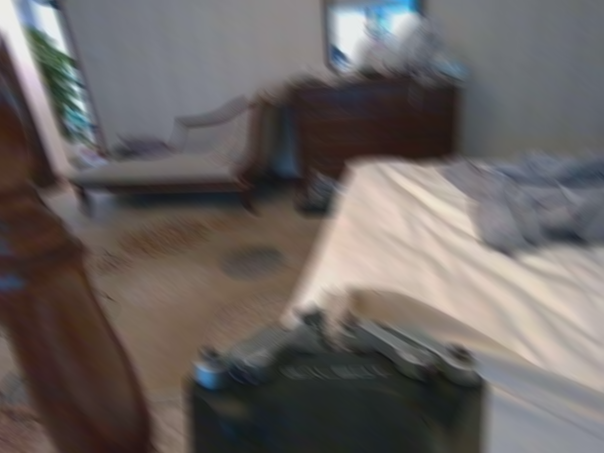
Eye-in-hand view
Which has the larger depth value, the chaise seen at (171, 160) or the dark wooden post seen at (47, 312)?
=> I think the chaise.
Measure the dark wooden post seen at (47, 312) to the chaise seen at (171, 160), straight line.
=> My estimate is 2.84 meters.
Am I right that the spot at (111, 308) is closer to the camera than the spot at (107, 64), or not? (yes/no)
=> yes
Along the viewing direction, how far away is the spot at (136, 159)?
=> Close to 3.17 meters.
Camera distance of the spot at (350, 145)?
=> Approximately 2.73 meters.
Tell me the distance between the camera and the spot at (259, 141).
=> Its depth is about 2.63 meters.
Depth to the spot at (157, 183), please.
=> About 2.91 meters.
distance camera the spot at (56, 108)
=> About 4.52 meters from the camera.
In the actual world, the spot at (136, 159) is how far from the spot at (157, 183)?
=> Looks like 0.45 meters.
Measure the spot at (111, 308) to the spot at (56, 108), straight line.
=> Around 3.93 meters, point to point.
